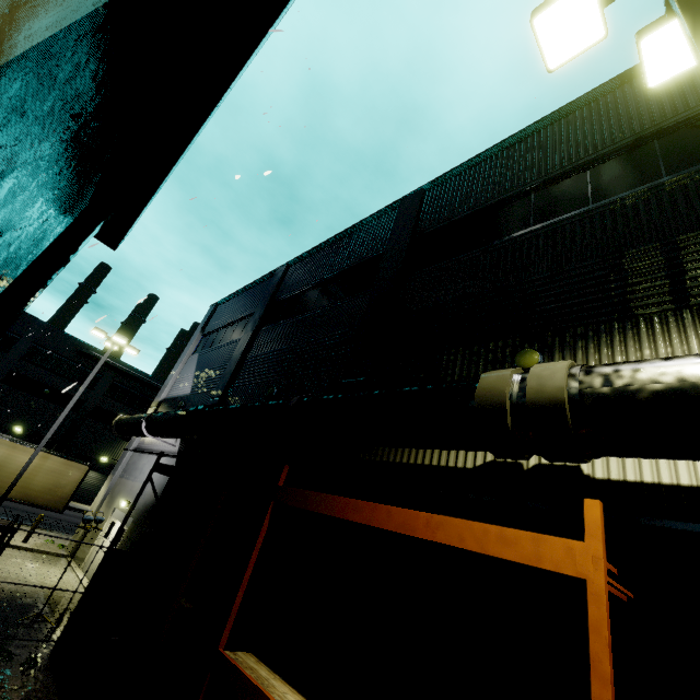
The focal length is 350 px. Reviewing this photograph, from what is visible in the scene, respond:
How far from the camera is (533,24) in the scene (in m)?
4.24

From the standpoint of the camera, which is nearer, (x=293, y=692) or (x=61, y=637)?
(x=293, y=692)

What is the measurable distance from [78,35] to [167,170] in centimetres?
472

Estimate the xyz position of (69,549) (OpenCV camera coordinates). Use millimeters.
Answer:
(-13013, 9259, 16234)

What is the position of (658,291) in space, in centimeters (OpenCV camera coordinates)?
(473, -90, 536)

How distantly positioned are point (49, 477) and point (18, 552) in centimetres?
620

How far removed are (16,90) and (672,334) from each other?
8.25 m

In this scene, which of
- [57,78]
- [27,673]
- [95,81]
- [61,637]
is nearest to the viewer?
[57,78]

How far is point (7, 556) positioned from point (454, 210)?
20.7 metres

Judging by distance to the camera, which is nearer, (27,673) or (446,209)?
(27,673)

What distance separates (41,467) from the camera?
19.5m

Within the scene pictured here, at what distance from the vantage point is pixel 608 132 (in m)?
7.88

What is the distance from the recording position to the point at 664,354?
4859 mm

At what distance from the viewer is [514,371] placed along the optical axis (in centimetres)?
459

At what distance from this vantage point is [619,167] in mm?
7309

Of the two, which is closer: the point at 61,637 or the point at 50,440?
the point at 61,637

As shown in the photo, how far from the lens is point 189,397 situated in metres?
17.2

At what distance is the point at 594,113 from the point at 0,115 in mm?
11274

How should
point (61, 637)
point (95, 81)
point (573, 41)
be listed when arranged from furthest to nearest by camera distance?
point (61, 637)
point (95, 81)
point (573, 41)

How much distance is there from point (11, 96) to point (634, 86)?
11.6 metres

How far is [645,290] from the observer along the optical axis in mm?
5492

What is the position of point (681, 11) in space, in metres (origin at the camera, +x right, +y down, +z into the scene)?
(2.71, -2.77, 2.86)

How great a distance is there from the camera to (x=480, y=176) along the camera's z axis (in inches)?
411
